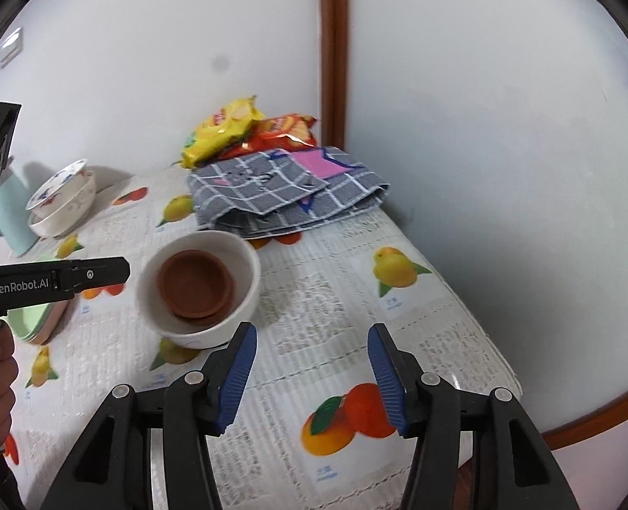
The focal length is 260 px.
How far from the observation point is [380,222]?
13.64 inches

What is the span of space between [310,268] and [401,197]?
31.5 cm

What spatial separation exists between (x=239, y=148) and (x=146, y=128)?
0.841ft

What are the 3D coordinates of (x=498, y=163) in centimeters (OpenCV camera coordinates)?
(24.7, -12.5, 26.7)

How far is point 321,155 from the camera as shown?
0.407 metres

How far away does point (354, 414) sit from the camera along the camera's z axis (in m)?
0.181

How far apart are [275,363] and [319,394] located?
4.8cm

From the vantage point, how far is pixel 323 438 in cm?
16.8

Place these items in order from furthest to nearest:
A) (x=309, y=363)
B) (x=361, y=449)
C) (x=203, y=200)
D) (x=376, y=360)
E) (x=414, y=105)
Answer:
(x=414, y=105) → (x=203, y=200) → (x=309, y=363) → (x=361, y=449) → (x=376, y=360)

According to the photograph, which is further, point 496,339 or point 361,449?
point 496,339

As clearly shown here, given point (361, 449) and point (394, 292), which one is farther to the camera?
point (394, 292)

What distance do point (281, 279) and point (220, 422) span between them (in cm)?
22.4

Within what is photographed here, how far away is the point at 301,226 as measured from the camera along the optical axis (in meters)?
0.328

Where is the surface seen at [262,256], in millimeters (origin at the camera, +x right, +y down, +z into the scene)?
(-62, 1, 306)

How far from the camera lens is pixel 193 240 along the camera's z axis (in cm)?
25.0

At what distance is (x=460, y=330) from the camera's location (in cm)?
22.8

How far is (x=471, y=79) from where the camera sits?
247 millimetres

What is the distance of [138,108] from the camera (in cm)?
41.3

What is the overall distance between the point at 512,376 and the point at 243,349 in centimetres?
27.2

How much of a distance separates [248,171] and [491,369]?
0.414m

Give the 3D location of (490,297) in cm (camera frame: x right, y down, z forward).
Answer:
(28.5, 6.6, 34.4)

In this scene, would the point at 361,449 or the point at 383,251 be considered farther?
the point at 383,251

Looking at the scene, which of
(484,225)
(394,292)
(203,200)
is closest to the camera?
(394,292)
